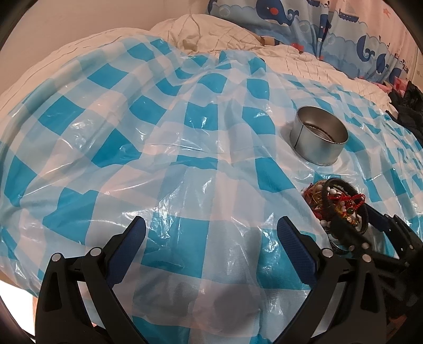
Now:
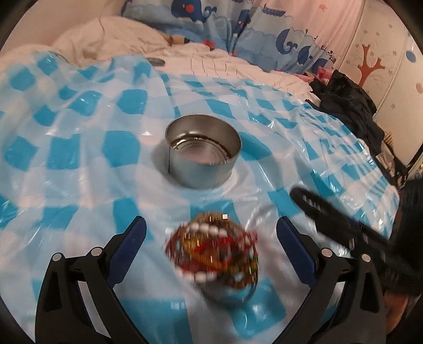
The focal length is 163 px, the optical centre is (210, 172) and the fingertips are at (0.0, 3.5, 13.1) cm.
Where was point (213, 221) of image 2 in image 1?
[336, 184]
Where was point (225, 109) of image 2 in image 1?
[329, 108]
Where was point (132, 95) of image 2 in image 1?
[256, 83]
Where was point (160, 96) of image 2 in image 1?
[278, 89]
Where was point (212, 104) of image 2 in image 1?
[319, 102]
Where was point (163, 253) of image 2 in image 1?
[303, 200]
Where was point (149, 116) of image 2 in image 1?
[273, 103]
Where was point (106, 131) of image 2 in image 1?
[242, 106]
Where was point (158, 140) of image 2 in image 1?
[283, 123]
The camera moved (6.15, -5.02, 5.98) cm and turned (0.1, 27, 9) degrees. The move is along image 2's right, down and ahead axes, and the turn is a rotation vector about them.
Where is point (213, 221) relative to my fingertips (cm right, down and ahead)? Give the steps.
Same point in image 1: (336, 184)
Lens distortion: large, but it mostly cancels out here
Without the rotation = (336, 184) rotated by (-0.1, -27, -9) degrees = (241, 171)
Shift in y = 171 - 221 = -50 px
Pixels from centre = 171 - 172 = -1 px
Depth = (focal length * move down - pixels from centre * move ahead) / shift = (163 * (-5.02) - (-1) * 5.98) / (-50) = (-818.26 - (-5.98)) / (-50) = -812.28 / (-50) = 16.2 cm
Right of the camera ~ 0.4 cm
Down from the camera ~ 5.1 cm
From the fingertips = (right, down, depth) - fingertips = (0.4, 5.1, 16.2) - (0.0, 3.5, 13.1) = (0.4, 1.6, 3.1) cm
Between the fingers? no
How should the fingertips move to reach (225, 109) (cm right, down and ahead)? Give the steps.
Same point in image 1: (329, 108)
Lens distortion: too large to triangulate
Estimated depth ~ 31.5 cm
Right of the camera ~ 3.1 cm
Down from the camera ~ -12.8 cm
From the fingertips = (right, down, depth) - fingertips = (3.1, -12.8, 31.5) - (0.0, 3.5, 13.1) = (3.1, -16.3, 18.4) cm
Between the fingers? no
